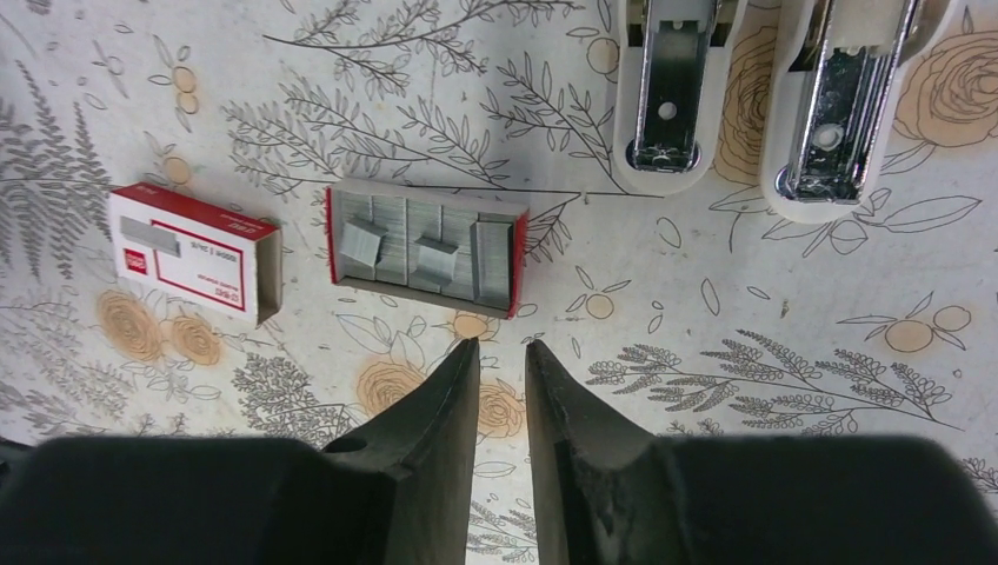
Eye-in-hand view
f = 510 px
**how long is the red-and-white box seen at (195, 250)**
approximately 2.7 inches

